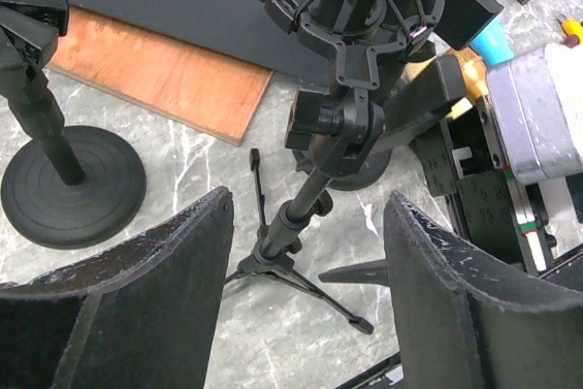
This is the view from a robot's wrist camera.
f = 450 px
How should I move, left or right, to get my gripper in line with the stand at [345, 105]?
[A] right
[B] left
[A] right
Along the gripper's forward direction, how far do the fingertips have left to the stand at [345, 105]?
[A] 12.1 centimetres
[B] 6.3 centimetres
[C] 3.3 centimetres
[C] 3.3 centimetres
